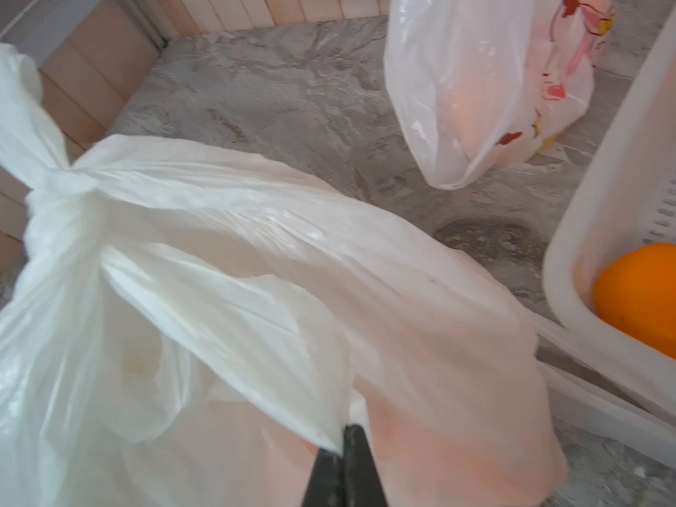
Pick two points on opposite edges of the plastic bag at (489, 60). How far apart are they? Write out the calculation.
Actual size ≈ 17.4 cm
Edges: (384, 60), (592, 60)
Size in the image = 592 - 384 = 208 px
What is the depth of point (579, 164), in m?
0.33
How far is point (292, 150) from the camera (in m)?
0.46
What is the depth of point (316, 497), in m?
0.07
